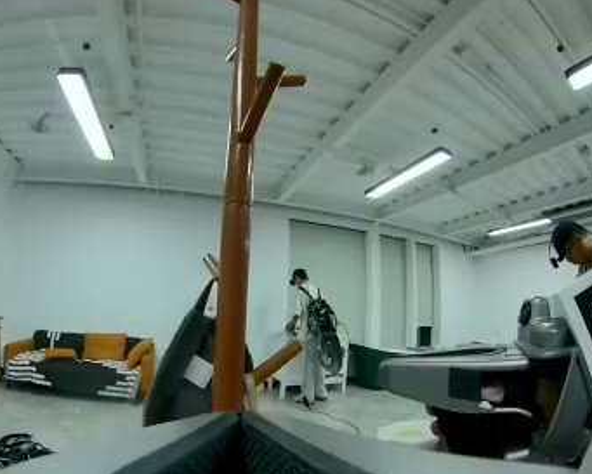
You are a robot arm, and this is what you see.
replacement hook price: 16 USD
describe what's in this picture A wide-angle view of a white room with strip lights, a wooden stand up close with a dark item hanging on it, a couch at the left, a person with a backpack in the background, and another person in a cap beside grey equipment at the right.
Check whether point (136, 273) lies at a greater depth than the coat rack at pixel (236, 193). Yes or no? Yes
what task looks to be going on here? It's not certain, but it looks like something is being done at the wooden stand with a dark item hanging on it.
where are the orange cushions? They're on the couch against the wall at the left.
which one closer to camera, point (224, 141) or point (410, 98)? Point (410, 98)
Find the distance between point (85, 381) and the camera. 2.34m
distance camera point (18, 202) 3.12m
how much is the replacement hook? 16 USD
